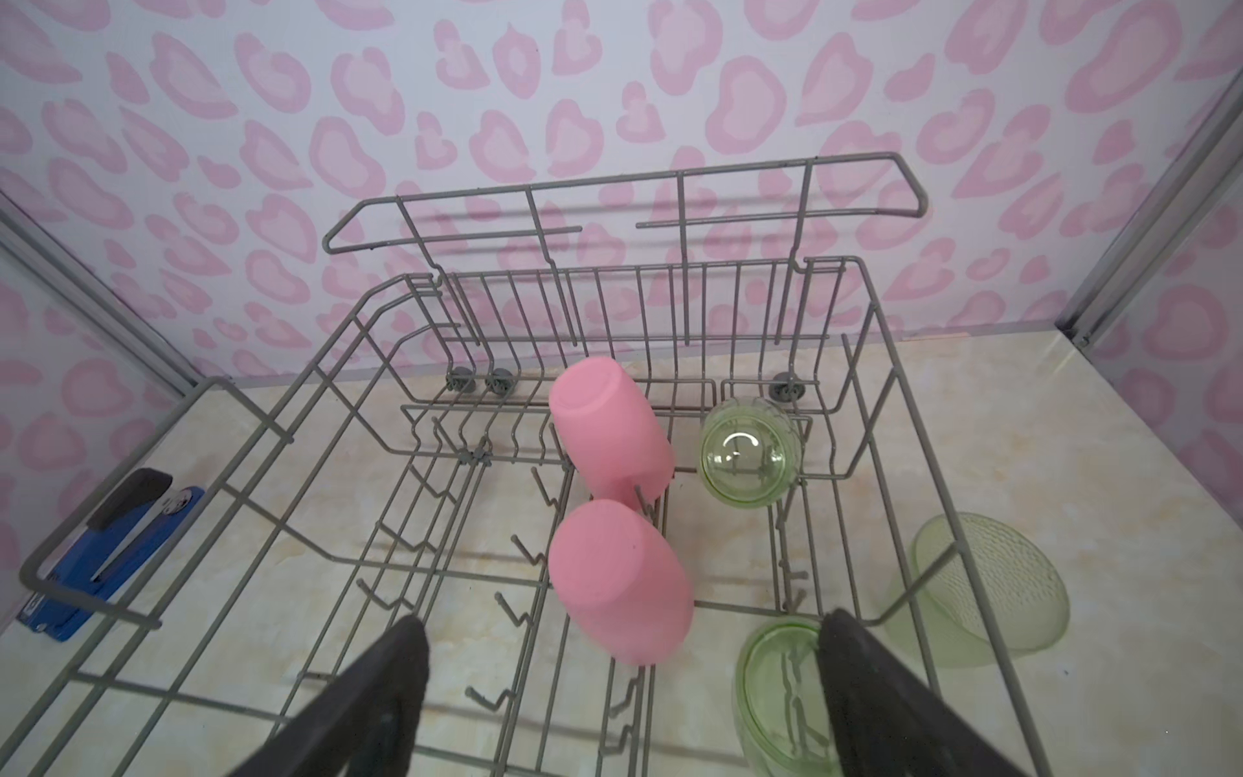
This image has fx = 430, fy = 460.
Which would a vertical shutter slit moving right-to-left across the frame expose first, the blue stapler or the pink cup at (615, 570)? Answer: the pink cup
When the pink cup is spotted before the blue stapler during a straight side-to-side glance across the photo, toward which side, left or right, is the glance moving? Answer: left
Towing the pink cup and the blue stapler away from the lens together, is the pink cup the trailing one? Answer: yes
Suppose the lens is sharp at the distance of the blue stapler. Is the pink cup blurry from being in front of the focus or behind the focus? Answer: in front of the focus
